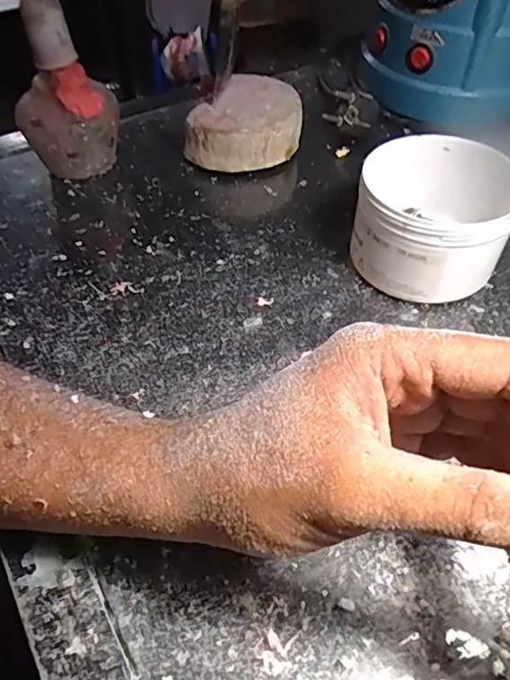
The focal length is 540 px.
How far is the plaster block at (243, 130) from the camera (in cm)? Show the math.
Edges: (184, 124), (302, 124)
Physical span ~ 9.4 cm
Apparent span = 302 - 184 = 118 px
Distance from the camera = focal length * physical span / apparent span = 540 * 9.4 / 118 = 43.0 cm
